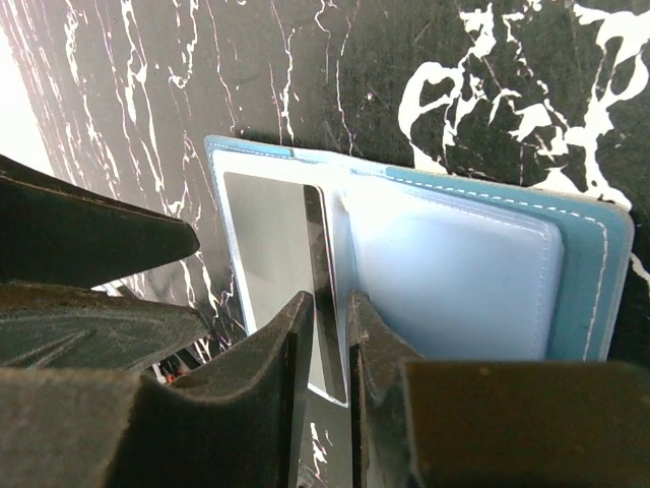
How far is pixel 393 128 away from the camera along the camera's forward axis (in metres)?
0.117

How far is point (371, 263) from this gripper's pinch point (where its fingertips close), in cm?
2.8

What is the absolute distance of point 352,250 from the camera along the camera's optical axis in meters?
0.135

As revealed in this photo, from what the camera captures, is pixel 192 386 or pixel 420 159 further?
pixel 420 159

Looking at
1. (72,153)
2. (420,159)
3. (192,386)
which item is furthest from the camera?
(72,153)

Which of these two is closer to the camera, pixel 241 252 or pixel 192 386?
pixel 192 386

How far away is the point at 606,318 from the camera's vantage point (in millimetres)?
84

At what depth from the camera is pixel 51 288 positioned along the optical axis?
134 mm

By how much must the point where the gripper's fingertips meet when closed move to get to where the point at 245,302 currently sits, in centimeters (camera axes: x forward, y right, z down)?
(5.3, -3.7, 0.7)

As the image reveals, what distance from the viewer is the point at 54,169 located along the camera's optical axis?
554mm

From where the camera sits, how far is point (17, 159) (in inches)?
22.16

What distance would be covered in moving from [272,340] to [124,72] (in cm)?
22.3

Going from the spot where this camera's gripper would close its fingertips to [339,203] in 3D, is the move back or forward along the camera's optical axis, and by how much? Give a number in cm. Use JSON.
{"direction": "back", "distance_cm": 1.8}

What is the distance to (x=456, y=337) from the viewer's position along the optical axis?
0.111m

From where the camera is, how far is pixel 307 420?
22.6 cm

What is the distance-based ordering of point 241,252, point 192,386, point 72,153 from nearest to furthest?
point 192,386
point 241,252
point 72,153

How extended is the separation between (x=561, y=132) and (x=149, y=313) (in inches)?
4.98

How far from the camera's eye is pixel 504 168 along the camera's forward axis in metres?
0.096

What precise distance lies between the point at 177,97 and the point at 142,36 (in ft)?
0.124

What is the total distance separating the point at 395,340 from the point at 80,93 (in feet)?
1.123

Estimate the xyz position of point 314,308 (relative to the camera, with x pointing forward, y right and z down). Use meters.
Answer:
(0.156, -0.004, 0.023)

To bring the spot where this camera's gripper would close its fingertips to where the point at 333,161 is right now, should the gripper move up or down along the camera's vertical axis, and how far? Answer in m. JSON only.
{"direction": "up", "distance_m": 0.045}

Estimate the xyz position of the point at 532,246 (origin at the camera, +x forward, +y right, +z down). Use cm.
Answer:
(8.8, 4.3, 0.1)

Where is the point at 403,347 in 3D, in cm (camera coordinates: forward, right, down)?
(9.2, 1.7, 2.2)

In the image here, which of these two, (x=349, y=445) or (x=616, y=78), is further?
(x=349, y=445)
